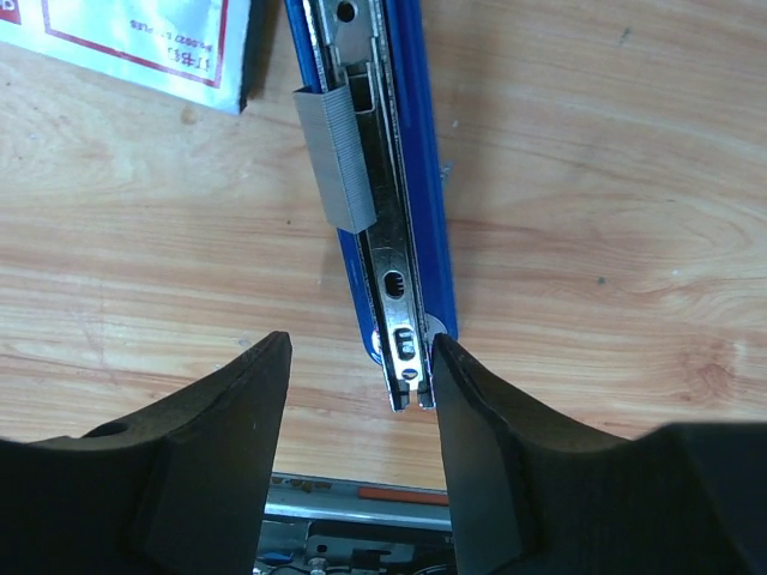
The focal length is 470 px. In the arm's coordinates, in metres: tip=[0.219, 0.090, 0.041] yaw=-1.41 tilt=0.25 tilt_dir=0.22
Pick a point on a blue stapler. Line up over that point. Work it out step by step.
Blue stapler: pixel (363, 104)
Where the gripper would land: (360, 337)
Gap right in the image ≈ 0.003 m
Gap up in the image ≈ 0.073 m
Image right, in the arm's axes = (cos(yaw), sin(yaw)) = (cos(-1.41), sin(-1.41)) = (0.160, -0.987)
Image up, in the arm's axes = (-sin(yaw), cos(yaw)) = (0.987, 0.160)
Move = gap right × image right + gap up × image up = 0.003 × (0.160, -0.987) + 0.073 × (0.987, 0.160) = (0.073, 0.009) m
Goal = tip + move = (0.219, 0.090) + (0.073, 0.009) = (0.292, 0.099) m
Distance to move = √(0.073² + 0.009²) = 0.074 m
Lined up before moving (within 0.02 m)? 0.074 ≥ 0.02, so no
